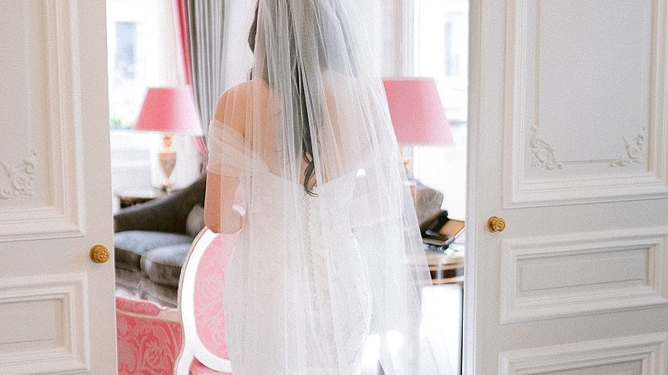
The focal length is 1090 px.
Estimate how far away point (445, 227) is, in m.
4.88
